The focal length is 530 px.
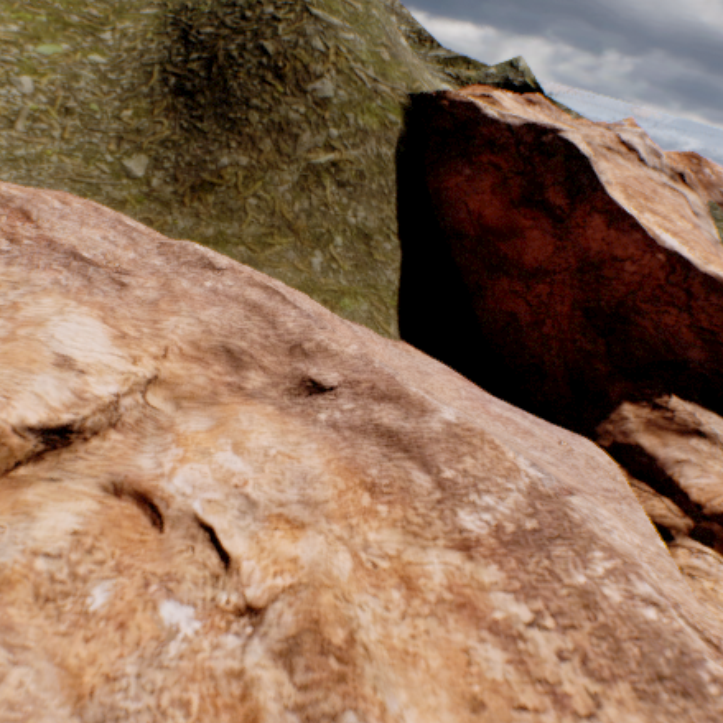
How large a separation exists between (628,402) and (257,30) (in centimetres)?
2700

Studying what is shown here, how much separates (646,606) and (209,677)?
9558mm

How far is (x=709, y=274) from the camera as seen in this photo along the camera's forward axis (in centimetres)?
2420

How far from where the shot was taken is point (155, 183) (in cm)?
2385

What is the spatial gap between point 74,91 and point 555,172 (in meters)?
24.2

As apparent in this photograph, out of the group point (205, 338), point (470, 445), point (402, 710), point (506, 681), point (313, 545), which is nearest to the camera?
point (402, 710)

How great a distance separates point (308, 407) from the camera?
627 inches

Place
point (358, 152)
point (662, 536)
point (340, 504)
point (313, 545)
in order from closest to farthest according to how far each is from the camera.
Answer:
point (313, 545)
point (340, 504)
point (662, 536)
point (358, 152)

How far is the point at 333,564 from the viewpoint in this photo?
1205 centimetres

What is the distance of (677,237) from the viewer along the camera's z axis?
84.0ft

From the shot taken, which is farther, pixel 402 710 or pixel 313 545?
pixel 313 545

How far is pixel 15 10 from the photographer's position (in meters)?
28.4

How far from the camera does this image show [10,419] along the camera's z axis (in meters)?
12.1

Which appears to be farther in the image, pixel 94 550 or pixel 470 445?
pixel 470 445

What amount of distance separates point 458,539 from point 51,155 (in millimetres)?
23554

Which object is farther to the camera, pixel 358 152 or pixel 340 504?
pixel 358 152

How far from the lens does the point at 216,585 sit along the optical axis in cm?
1144

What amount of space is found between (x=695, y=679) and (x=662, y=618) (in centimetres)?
121

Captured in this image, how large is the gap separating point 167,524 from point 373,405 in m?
6.81

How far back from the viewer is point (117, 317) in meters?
16.0

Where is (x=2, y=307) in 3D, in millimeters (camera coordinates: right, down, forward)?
(-10755, -1629, 14752)

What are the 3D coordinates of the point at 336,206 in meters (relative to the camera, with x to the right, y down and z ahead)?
(-1.37, -7.72, 26.34)

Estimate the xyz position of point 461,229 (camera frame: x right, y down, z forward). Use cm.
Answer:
(511, -693, 2843)
